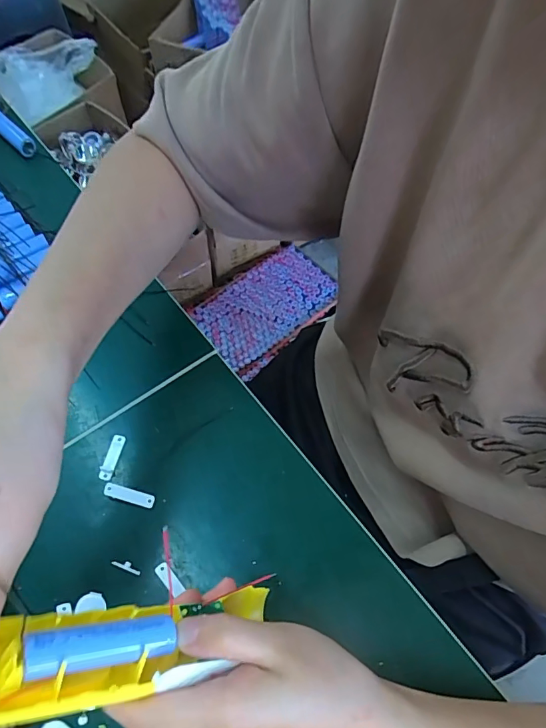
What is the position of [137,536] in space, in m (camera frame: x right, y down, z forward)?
(-0.098, 0.127, 0.305)

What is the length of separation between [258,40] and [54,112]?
809 millimetres

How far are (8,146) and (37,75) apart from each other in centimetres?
56.6

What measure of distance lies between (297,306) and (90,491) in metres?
0.979

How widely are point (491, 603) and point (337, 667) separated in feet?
0.795

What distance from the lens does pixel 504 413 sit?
259 millimetres

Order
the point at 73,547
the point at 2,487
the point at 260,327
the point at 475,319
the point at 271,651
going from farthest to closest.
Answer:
the point at 260,327 > the point at 73,547 > the point at 475,319 > the point at 271,651 > the point at 2,487

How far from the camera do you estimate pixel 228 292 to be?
4.142ft

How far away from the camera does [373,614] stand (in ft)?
0.970

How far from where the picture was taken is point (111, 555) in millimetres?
295

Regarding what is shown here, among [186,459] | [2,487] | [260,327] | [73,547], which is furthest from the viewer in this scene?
[260,327]

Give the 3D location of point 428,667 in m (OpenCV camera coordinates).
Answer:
(0.099, 0.196, 0.272)

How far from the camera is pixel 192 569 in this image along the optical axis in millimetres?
298

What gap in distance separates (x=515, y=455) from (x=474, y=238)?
12.7 cm

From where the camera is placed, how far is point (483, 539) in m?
0.348

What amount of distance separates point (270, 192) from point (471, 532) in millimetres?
287

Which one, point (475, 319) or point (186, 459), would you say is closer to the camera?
point (475, 319)

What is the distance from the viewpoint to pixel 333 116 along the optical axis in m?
0.241

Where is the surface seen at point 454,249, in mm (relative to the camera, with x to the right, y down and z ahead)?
(83, -48, 240)

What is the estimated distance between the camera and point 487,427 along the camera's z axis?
26.9 cm

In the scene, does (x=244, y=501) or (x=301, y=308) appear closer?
(x=244, y=501)

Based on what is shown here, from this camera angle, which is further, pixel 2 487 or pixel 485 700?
pixel 485 700

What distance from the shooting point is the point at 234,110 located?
0.266 meters
